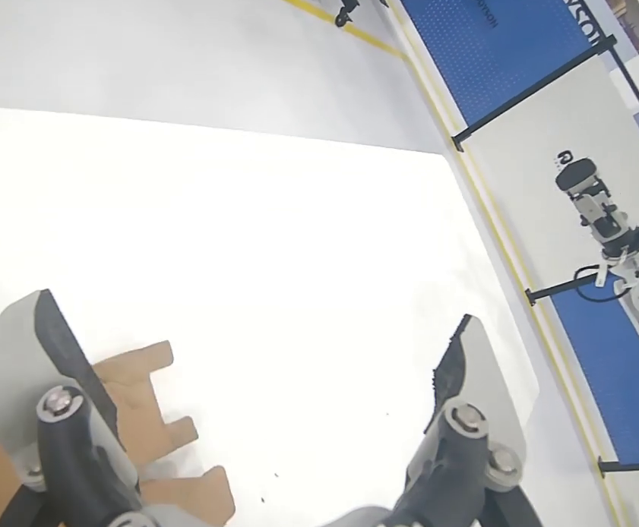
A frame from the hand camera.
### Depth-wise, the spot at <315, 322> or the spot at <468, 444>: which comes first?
Going with the spot at <468, 444>.

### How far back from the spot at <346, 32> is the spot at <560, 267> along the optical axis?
Something like 43.0 cm.

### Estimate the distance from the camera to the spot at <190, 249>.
I'd say 30.8 cm.

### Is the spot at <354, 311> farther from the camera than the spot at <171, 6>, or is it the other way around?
I think the spot at <171, 6>.

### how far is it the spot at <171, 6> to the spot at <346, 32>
That's roughly 153.1 cm.

